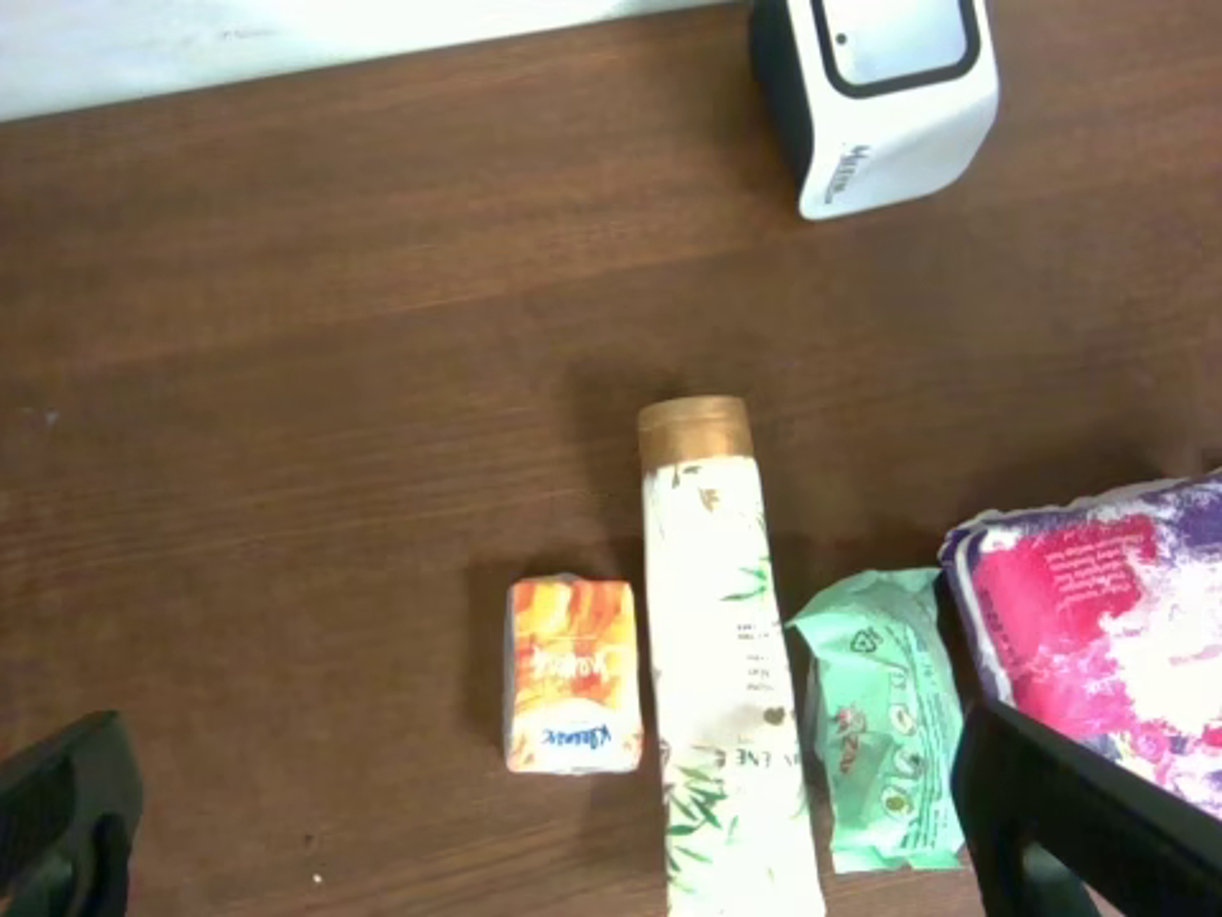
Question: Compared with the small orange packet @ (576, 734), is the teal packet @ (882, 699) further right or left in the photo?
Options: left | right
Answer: right

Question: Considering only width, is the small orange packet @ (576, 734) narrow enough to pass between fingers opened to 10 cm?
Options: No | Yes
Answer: Yes

